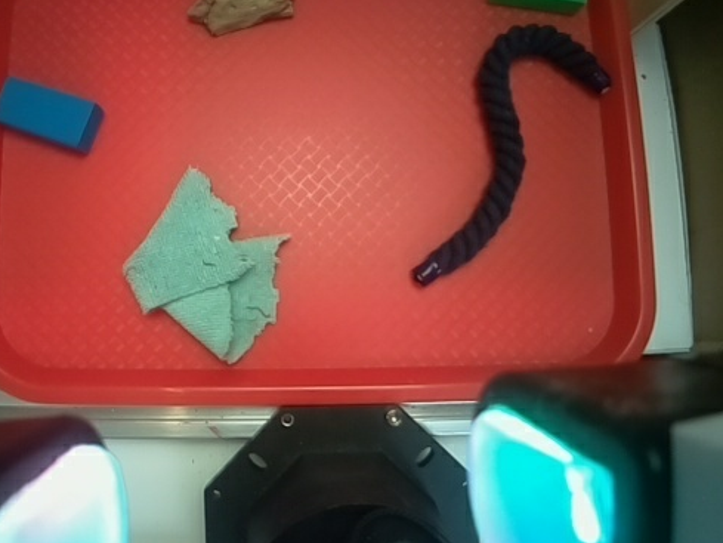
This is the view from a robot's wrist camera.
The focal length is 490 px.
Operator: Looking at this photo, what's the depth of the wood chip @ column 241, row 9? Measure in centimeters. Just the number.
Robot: 29.1
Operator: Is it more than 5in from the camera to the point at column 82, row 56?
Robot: yes
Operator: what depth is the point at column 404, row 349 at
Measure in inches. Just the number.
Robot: 11.7
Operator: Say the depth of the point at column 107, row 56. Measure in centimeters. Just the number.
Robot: 28.5
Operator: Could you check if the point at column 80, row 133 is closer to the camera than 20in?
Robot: yes
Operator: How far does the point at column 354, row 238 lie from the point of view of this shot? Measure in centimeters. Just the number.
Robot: 29.8
